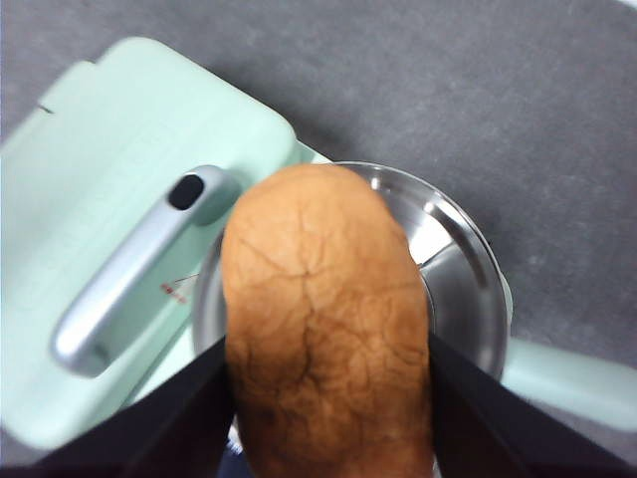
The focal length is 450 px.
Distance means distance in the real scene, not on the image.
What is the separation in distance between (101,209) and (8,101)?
228mm

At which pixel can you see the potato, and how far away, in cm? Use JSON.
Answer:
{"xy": [323, 319], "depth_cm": 9.6}

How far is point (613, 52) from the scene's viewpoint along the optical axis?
16.53 inches

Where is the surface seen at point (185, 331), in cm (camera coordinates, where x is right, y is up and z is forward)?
(-9.5, -6.4, 30.4)

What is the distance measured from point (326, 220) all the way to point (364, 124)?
32.5 cm

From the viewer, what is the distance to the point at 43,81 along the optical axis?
43.0cm

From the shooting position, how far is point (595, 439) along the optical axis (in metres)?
0.333

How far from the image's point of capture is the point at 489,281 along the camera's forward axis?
0.722 feet

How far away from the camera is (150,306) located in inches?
10.86

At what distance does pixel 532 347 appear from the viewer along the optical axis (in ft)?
0.788

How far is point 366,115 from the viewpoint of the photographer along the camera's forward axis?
412 millimetres

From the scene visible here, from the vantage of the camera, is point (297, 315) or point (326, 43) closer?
point (297, 315)

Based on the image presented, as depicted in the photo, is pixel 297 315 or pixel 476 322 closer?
pixel 297 315

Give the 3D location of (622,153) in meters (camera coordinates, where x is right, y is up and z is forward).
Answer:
(0.257, 0.073, 0.391)

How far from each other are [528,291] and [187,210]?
0.270m

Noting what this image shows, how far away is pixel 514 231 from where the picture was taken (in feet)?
1.234

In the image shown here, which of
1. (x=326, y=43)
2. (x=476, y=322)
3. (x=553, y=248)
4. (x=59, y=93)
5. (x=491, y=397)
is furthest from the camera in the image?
(x=326, y=43)

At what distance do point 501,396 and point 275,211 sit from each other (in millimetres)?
60
